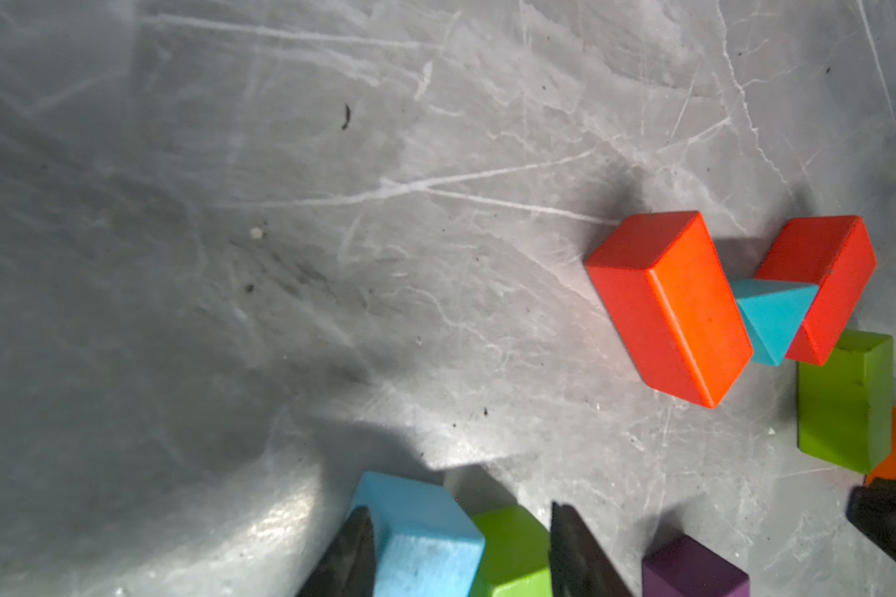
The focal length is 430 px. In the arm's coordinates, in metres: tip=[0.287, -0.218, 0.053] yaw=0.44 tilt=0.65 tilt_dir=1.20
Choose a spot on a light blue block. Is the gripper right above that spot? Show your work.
Light blue block: at (429, 542)
Where the gripper would land: (412, 455)
Gap right in the picture: about -0.008 m, after correcting for the viewing angle (in raw pixels, the point is right of the landing spot)
Gap up in the picture: about -0.005 m
Picture right, in the arm's axes = (cos(yaw), sin(yaw)) = (cos(0.44), sin(0.44)) = (0.905, 0.426)
Picture up, in the arm's axes = (-sin(yaw), cos(yaw)) = (-0.426, 0.905)
Move = gap right * picture right + gap up * picture up = -0.008 * (0.905, 0.426) + (-0.005) * (-0.426, 0.905) = (-0.005, -0.008) m
Target = tip + move = (0.287, -0.218) + (-0.005, -0.008) = (0.282, -0.226) m
Length of the move = sqrt((-0.005)^2 + (-0.008)^2) = 0.009 m
Lined up (within 0.02 m)? 0.009 < 0.02, so yes
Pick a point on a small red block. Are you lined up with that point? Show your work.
Small red block: at (655, 268)
Where the gripper would land: (412, 455)
Gap right in the picture: about 0.067 m
Gap up in the picture: about 0.053 m
Picture right, in the arm's axes = (cos(yaw), sin(yaw)) = (cos(0.44), sin(0.44)) = (0.905, 0.426)
Picture up, in the arm's axes = (-sin(yaw), cos(yaw)) = (-0.426, 0.905)
Move = gap right * picture right + gap up * picture up = 0.067 * (0.905, 0.426) + 0.053 * (-0.426, 0.905) = (0.038, 0.077) m
Target = tip + move = (0.287, -0.218) + (0.038, 0.077) = (0.325, -0.141) m
Length of the move = sqrt(0.038^2 + 0.077^2) = 0.086 m
Lined up (within 0.02 m)? 0.086 >= 0.02, so no
